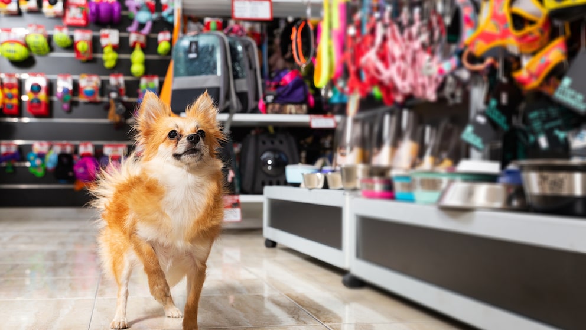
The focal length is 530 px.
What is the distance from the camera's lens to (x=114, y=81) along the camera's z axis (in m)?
6.76

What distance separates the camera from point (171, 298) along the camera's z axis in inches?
77.8

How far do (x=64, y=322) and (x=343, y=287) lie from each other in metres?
1.20

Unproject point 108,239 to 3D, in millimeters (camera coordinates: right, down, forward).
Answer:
(-682, 275, 1969)

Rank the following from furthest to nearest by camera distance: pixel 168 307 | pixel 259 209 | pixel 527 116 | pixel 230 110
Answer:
pixel 259 209, pixel 230 110, pixel 168 307, pixel 527 116

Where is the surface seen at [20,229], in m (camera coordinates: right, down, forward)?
(-2.62, 0.62, 5.11)

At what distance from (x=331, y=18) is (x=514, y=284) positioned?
94 cm

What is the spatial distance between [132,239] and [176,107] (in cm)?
254

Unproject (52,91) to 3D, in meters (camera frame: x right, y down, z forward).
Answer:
(-3.09, -0.94, 6.81)

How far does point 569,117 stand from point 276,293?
1572 millimetres

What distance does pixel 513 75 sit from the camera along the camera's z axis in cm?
111

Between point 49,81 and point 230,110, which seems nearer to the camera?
point 230,110

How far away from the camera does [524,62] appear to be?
1.11 meters

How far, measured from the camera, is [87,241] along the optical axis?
418 cm

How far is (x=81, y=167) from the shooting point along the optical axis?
650 centimetres

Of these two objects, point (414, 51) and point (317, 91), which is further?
point (317, 91)

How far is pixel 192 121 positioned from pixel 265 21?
10.6ft

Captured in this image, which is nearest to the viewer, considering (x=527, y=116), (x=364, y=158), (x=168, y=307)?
(x=527, y=116)

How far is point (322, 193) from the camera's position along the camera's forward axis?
270 centimetres

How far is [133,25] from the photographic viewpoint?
22.3 feet

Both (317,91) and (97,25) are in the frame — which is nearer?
(317,91)

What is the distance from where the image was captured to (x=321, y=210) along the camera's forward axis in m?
2.77

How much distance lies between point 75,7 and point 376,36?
6380 mm
